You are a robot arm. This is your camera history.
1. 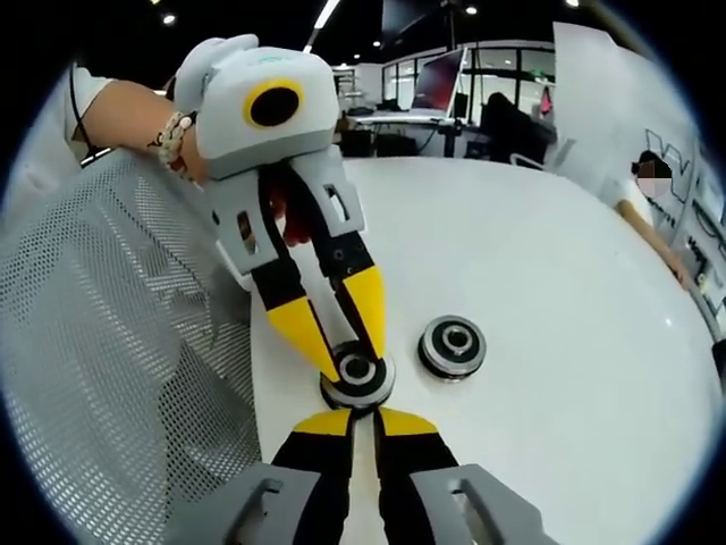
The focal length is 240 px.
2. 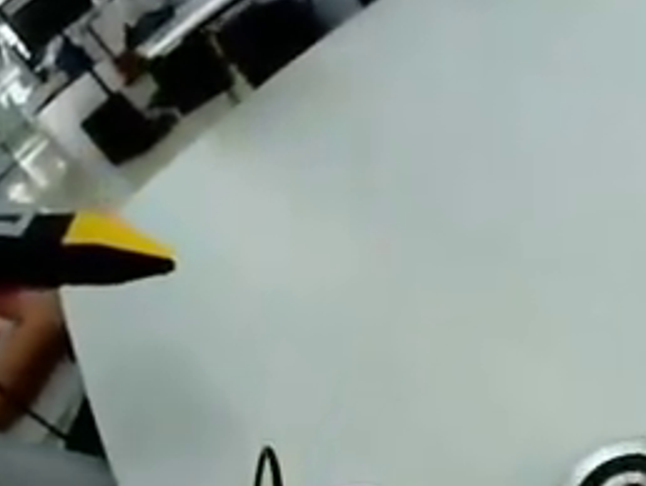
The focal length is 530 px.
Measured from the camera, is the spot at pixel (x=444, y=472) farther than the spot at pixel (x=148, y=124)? No
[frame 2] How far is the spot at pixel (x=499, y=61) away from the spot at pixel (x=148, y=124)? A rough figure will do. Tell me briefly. 336 cm
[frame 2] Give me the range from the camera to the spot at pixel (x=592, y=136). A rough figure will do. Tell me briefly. Looks like 24 cm.
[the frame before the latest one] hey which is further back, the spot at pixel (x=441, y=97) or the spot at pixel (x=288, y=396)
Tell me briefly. The spot at pixel (x=441, y=97) lies farther out.
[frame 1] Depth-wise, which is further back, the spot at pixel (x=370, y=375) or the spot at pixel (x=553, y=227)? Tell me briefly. The spot at pixel (x=553, y=227), it's more distant.
